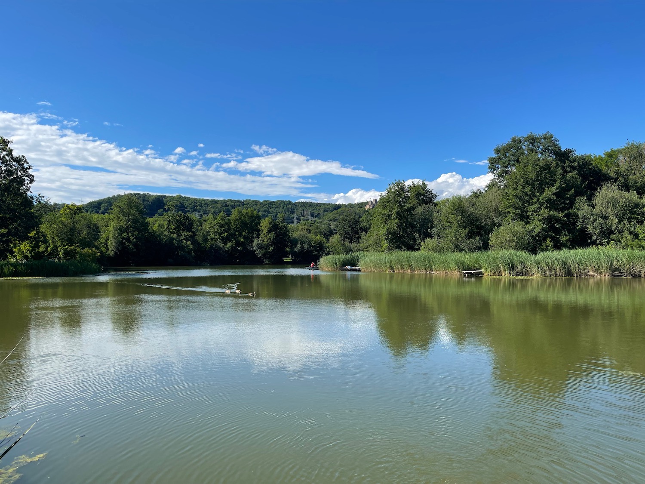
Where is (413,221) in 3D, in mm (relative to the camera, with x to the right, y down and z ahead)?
(10810, -2391, 49125)

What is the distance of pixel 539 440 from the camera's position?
431cm

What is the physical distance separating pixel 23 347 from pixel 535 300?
1613cm

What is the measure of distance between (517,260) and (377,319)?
2109cm

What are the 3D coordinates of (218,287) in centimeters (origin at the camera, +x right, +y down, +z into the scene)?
(-586, 255, 2342)

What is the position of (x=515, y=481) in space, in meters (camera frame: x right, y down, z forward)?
(1.65, 2.05, 3.56)

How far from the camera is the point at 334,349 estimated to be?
8.22m

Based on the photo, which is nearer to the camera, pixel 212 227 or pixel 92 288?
pixel 92 288

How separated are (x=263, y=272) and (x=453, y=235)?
19.4 metres

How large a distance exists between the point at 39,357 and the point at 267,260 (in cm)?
7041

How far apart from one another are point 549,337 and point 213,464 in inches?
314

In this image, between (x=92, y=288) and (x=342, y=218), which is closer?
(x=92, y=288)

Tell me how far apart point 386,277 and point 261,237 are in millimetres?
47697

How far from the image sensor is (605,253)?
27125 mm

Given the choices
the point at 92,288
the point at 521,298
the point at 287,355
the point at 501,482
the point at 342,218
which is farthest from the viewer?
the point at 342,218

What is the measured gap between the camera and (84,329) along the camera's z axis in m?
10.4

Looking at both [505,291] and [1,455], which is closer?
[1,455]

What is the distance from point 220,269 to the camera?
48344 millimetres

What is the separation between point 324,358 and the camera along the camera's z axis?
7539mm

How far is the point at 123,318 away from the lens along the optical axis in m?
12.1

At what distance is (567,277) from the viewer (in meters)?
27.8

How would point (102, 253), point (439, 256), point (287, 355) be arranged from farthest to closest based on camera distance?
1. point (102, 253)
2. point (439, 256)
3. point (287, 355)

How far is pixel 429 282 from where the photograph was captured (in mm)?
26750
